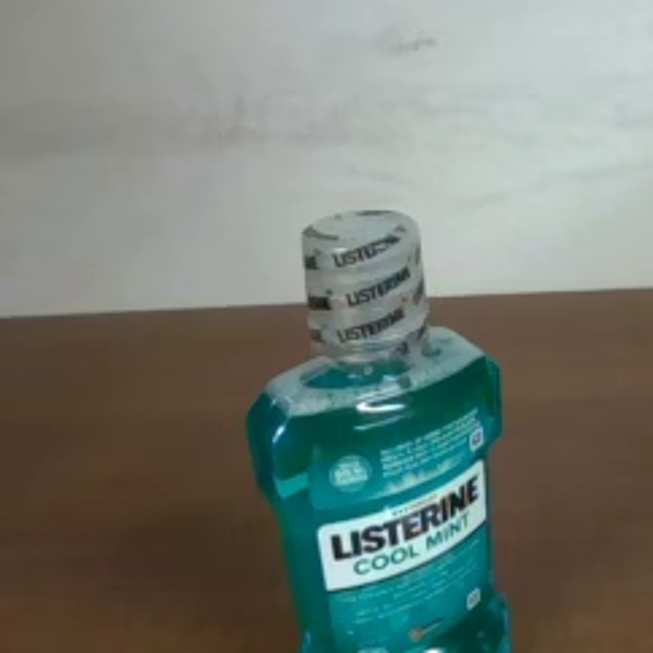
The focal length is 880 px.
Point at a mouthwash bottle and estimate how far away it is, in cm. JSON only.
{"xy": [373, 424], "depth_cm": 23.8}
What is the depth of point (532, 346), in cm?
54.9
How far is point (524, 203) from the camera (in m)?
0.591
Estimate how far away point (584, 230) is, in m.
0.600
